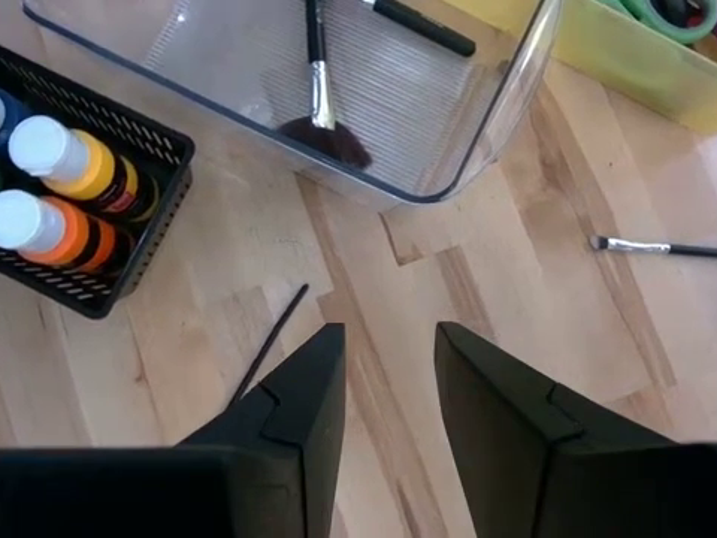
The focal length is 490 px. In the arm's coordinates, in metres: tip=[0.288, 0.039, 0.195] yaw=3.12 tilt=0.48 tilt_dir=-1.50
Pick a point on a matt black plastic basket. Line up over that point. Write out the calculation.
Matt black plastic basket: pixel (153, 144)
Where the gripper would land: (388, 334)
Error right in the image ≈ -0.144 m
Error up in the image ≈ 0.115 m
Image right, in the arm's axes = (cos(yaw), sin(yaw)) = (cos(3.12), sin(3.12)) = (-1.000, 0.022)
Image up, in the arm's axes = (-sin(yaw), cos(yaw)) = (-0.022, -1.000)
Move = error right × image right + error up × image up = -0.144 × (-1.000, 0.022) + 0.115 × (-0.022, -1.000) = (0.141, -0.118) m
Target = tip + move = (0.288, 0.039) + (0.141, -0.118) = (0.429, -0.079) m
Distance to move = √(0.141² + (-0.118)²) = 0.184 m
Lined up before the move (within 0.02 m)? 0.184 ≥ 0.02, so no
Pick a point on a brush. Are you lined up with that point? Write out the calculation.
Brush: pixel (315, 132)
Where the gripper would land: (388, 334)
Error right in the image ≈ -0.048 m
Error up in the image ≈ 0.134 m
Image right, in the arm's axes = (cos(yaw), sin(yaw)) = (cos(3.12), sin(3.12)) = (-1.000, 0.022)
Image up, in the arm's axes = (-sin(yaw), cos(yaw)) = (-0.022, -1.000)
Move = error right × image right + error up × image up = -0.048 × (-1.000, 0.022) + 0.134 × (-0.022, -1.000) = (0.045, -0.135) m
Target = tip + move = (0.288, 0.039) + (0.045, -0.135) = (0.333, -0.096) m
Distance to move = √(0.045² + (-0.135)²) = 0.142 m
Lined up (within 0.02 m)? 0.142 ≥ 0.02, so no
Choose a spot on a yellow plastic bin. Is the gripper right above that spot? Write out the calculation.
Yellow plastic bin: pixel (710, 97)
Where the gripper would land: (388, 334)
Error right in the image ≈ 0.193 m
Error up in the image ≈ 0.141 m
Image right, in the arm's axes = (cos(yaw), sin(yaw)) = (cos(3.12), sin(3.12)) = (-1.000, 0.022)
Image up, in the arm's axes = (-sin(yaw), cos(yaw)) = (-0.022, -1.000)
Move = error right × image right + error up × image up = 0.193 × (-1.000, 0.022) + 0.141 × (-0.022, -1.000) = (-0.196, -0.137) m
Target = tip + move = (0.288, 0.039) + (-0.196, -0.137) = (0.092, -0.098) m
Distance to move = √((-0.196)² + (-0.137)²) = 0.239 m
Lined up (within 0.02 m)? 0.239 ≥ 0.02, so no
